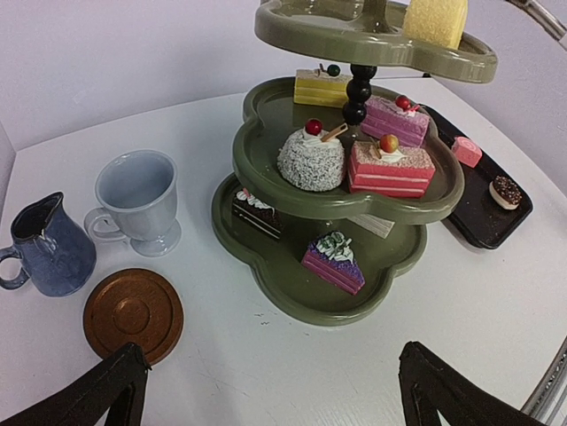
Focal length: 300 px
From the camera's perspective, if the gripper moves sideways to knock the dark-blue cup aside, is the gripper side closest to the dark-blue cup its right or left?

Left

Would you agree or disagree with calling it a mistake to say the dark-blue cup is right of the gripper from the camera's view?

Agree

